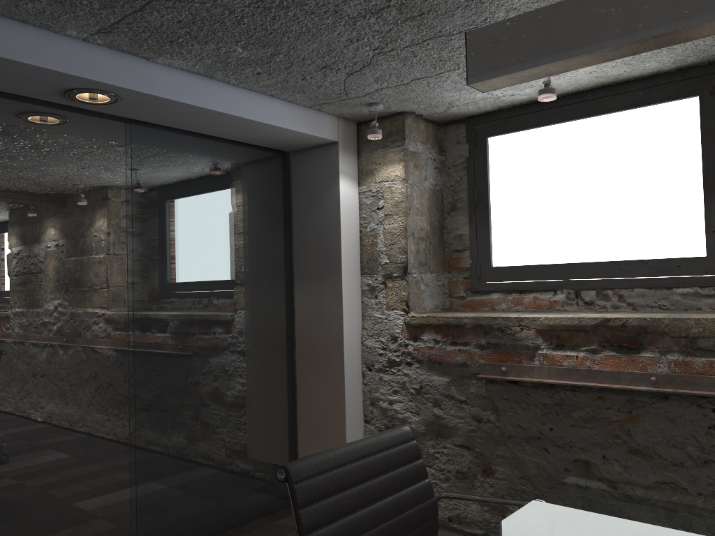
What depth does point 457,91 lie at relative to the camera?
299cm

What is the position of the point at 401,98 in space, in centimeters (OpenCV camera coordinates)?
(22, -84, 306)

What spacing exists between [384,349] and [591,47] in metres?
2.37

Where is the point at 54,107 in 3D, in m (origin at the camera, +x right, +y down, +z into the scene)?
(-1.27, -0.67, 2.59)

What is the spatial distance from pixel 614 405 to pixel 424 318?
0.98 meters

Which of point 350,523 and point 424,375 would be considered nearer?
point 350,523

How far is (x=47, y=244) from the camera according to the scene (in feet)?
8.36

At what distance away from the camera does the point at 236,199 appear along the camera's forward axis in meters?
3.28

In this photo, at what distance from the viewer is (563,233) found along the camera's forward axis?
10.2ft

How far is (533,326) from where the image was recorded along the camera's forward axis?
2770mm

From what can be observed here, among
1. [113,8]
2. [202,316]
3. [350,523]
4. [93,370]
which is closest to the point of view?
[350,523]

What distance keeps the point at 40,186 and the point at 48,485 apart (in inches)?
47.8

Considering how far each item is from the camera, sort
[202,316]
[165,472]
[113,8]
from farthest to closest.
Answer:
[202,316] → [165,472] → [113,8]

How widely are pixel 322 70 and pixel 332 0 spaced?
640 mm

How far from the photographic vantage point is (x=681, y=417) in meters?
2.40

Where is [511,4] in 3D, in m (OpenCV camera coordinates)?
(0.52, -0.88, 2.08)

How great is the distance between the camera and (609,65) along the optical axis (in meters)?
2.69

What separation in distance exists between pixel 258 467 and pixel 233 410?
368 mm

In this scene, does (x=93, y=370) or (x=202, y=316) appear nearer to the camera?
(x=93, y=370)

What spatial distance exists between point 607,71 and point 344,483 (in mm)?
2236

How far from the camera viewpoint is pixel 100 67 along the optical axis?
2.32 meters

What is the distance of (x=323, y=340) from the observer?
341cm

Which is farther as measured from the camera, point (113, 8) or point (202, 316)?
point (202, 316)
